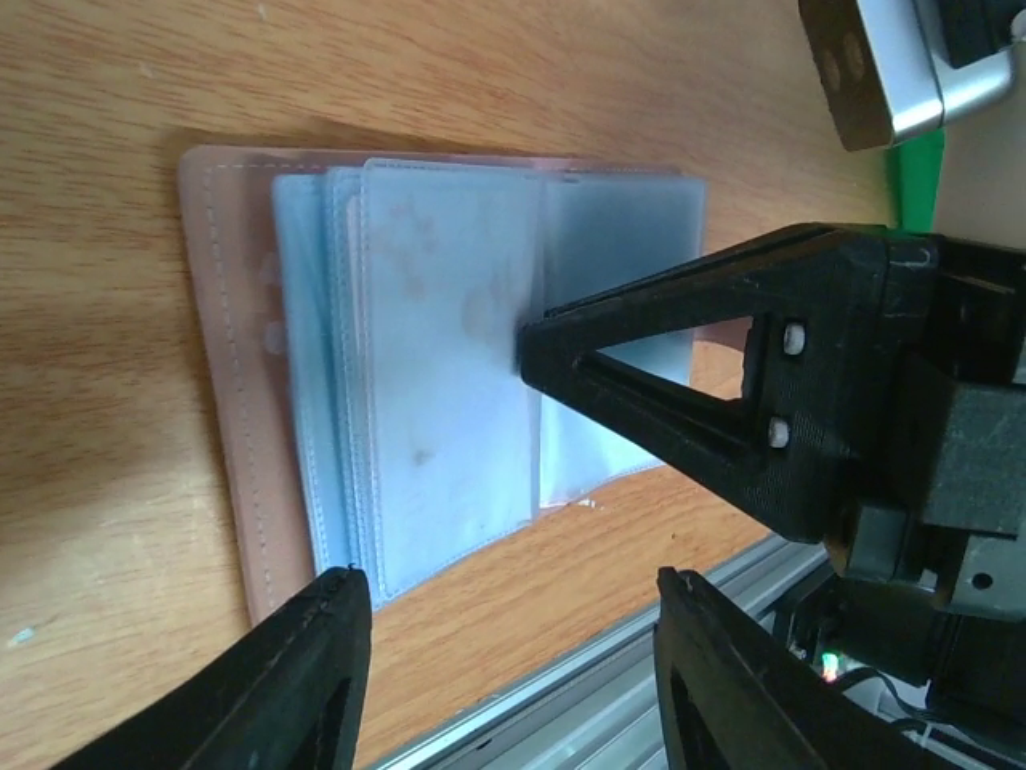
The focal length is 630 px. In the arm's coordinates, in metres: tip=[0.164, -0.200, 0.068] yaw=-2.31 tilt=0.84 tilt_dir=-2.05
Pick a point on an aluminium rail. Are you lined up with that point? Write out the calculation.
Aluminium rail: pixel (640, 706)
Where the gripper would land if lowered vertically: (329, 498)
Offset right in the image ≈ 0.145 m
Offset up in the image ≈ -0.150 m
Image right, in the arm's axes = (cos(yaw), sin(yaw)) = (cos(-2.31), sin(-2.31)) = (-0.674, -0.739)
Image up, in the arm's axes = (-sin(yaw), cos(yaw)) = (0.739, -0.674)
Move = offset right · image right + offset up · image up = 0.145 · (-0.674, -0.739) + (-0.150) · (0.739, -0.674) = (-0.209, -0.006) m
Target = tip + move = (0.164, -0.200) + (-0.209, -0.006) = (-0.045, -0.206) m
Distance to move = √((-0.209)² + (-0.006)²) = 0.209 m
Lined up (within 0.02 m)? 0.209 ≥ 0.02, so no
